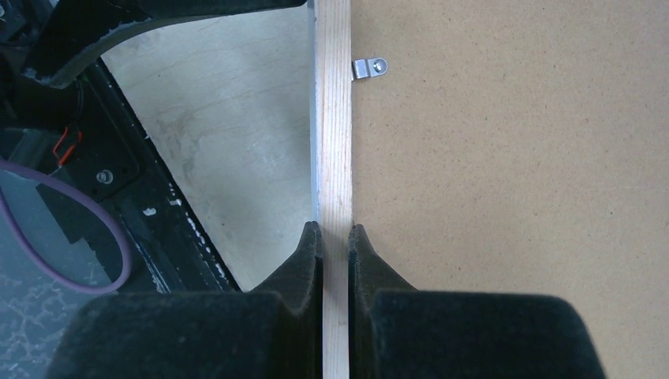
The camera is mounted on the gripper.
Q: How far is the wood rail at (334,142) from where the picture was taken? Reply in plain English.
A: The camera sees the wood rail at (334,142) at a depth of 0.132 m.
Q: Where along the depth axis is the point at (70,257), counting from the camera? Reply in plain English.
A: The distance from the camera to the point at (70,257) comes out to 0.338 m.
Q: Looking at this photo, what's the depth of the board at (513,197)? Reply in plain English.
A: Seen from the camera, the board at (513,197) lies at a depth of 0.188 m.
Q: The point at (650,212) — depth? Reply in plain English.
A: As far as I can tell, the point at (650,212) is 0.218 m from the camera.
